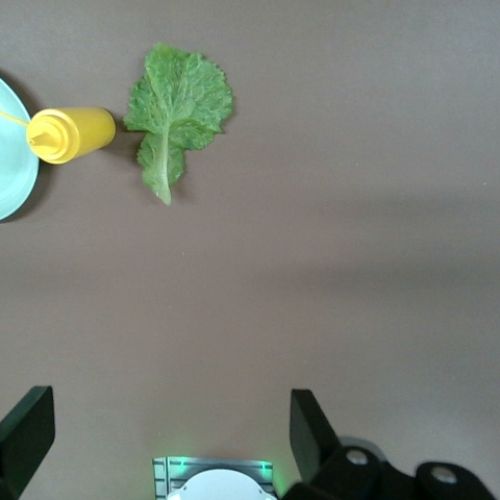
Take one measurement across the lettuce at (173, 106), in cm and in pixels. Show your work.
True size ≈ 13.6 cm
Opposite edges: (137, 158), (207, 59)
Size in the image = sqrt((207 - 137)^2 + (158 - 59)^2) = 121 px
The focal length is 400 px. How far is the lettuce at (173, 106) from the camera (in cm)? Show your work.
Depth = focal length * true size / size in the image = 400 * 13.6 / 121 = 45.0 cm
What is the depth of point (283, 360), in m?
0.586
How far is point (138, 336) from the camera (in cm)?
58.7
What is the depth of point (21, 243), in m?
0.547
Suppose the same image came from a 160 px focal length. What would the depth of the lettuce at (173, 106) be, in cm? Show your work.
Depth = focal length * true size / size in the image = 160 * 13.6 / 121 = 18.0 cm
